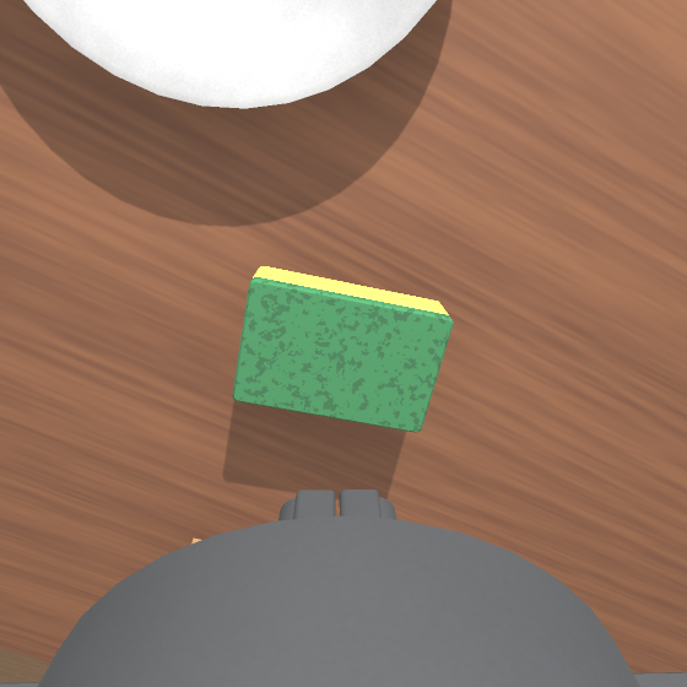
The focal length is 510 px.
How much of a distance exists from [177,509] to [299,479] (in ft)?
0.226

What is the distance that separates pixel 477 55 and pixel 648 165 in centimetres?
8.7

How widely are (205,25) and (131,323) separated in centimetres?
12.8

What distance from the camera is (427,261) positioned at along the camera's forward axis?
0.231 metres

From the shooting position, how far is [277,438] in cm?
26.1

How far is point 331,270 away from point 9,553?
239 millimetres

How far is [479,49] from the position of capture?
201 mm

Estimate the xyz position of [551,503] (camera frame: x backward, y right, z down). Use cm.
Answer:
(-27.9, 11.4, 8.8)

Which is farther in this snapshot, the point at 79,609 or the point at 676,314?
the point at 79,609

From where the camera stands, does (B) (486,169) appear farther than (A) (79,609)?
No

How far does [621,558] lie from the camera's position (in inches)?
11.57

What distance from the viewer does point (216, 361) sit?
0.245m

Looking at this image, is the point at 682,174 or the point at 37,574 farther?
the point at 37,574

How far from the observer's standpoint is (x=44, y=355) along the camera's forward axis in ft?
0.793

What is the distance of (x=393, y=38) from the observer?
0.180 meters

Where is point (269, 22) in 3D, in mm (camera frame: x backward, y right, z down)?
(-189, -27, -119)

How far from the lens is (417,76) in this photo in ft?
0.670
